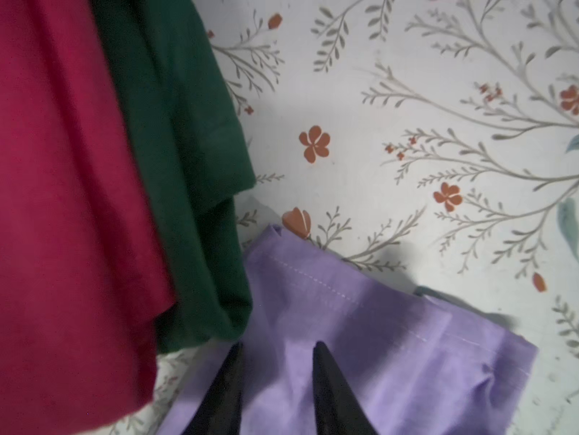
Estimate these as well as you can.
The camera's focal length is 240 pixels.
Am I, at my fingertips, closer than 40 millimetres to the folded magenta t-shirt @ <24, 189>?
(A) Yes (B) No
(B) No

